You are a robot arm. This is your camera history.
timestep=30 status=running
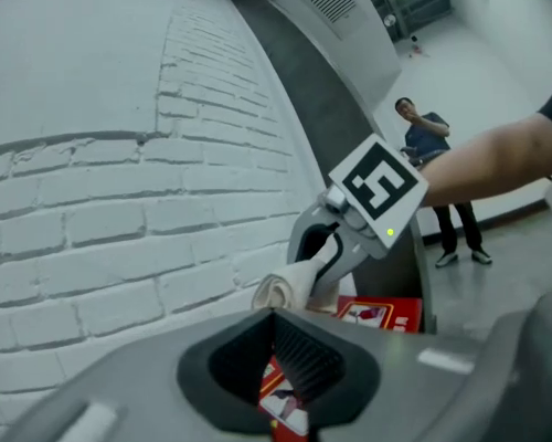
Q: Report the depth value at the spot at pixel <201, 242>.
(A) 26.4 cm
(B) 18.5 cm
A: A
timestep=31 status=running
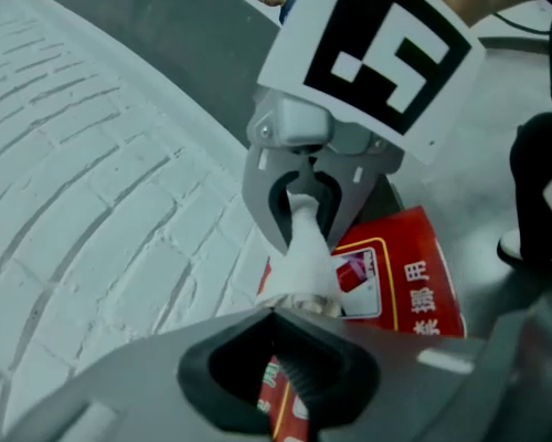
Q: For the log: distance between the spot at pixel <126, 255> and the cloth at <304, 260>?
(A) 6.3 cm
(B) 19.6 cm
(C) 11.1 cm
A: B
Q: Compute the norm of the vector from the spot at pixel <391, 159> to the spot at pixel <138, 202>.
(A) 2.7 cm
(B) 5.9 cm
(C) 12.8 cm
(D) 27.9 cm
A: D
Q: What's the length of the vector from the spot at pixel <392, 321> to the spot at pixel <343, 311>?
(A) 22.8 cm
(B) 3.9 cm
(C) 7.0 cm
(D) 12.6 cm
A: B
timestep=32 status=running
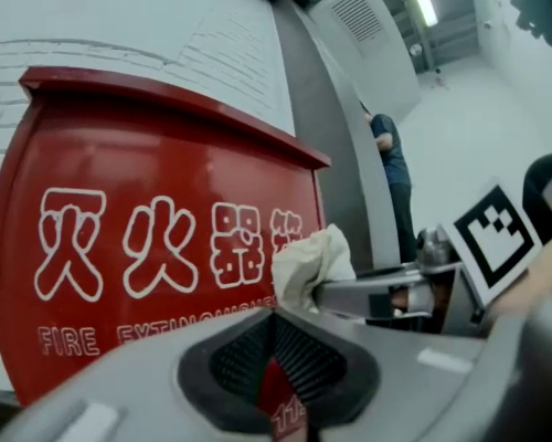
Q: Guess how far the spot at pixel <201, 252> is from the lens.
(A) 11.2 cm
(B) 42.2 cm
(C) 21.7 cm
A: A
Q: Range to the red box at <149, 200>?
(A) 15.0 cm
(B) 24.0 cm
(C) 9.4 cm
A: C
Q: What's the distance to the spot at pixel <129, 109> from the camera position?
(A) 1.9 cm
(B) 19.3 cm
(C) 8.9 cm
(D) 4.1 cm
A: C
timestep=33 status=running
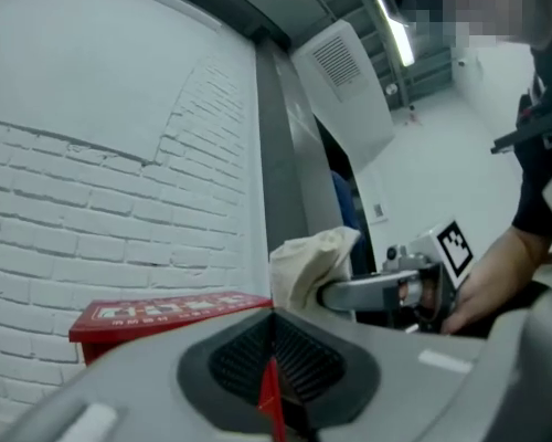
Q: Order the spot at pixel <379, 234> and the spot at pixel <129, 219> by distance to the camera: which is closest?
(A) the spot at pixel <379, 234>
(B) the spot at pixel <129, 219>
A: B
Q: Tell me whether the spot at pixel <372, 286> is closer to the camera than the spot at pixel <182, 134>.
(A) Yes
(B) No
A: A
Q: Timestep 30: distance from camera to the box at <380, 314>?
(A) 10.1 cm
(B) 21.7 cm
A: B
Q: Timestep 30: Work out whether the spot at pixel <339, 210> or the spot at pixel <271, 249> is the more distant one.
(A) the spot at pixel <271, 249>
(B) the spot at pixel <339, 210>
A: A
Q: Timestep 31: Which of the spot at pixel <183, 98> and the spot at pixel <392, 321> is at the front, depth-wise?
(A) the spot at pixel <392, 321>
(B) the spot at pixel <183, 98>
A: A
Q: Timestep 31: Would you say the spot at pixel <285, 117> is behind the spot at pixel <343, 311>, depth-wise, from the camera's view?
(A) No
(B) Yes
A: A
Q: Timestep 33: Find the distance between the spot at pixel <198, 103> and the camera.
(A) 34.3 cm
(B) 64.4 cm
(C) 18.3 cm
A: B
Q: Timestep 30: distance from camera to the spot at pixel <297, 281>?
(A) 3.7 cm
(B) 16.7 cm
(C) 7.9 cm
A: B
